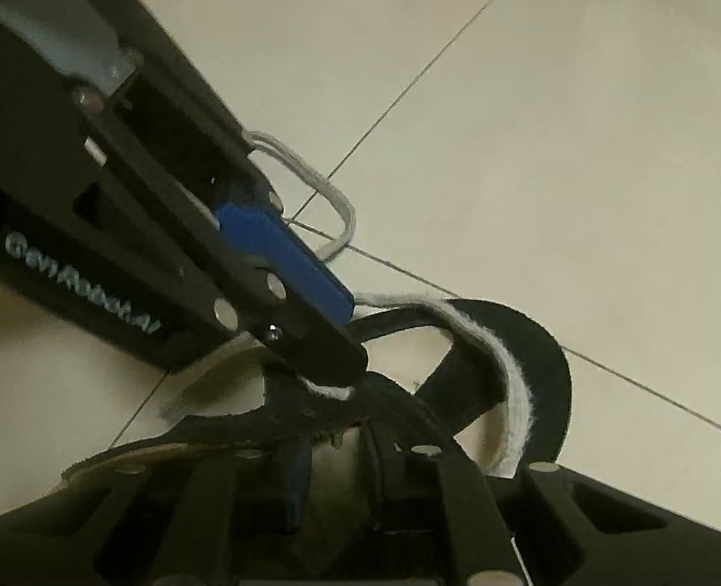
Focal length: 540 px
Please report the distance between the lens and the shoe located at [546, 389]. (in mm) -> Around 192 millimetres
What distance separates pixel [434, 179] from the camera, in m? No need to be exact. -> Around 0.29 metres
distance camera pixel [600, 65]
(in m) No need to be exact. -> Around 0.36 metres
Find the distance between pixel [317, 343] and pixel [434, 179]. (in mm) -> Around 166 millimetres
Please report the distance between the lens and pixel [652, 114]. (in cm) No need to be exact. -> Around 33 centimetres
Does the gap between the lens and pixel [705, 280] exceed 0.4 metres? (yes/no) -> No
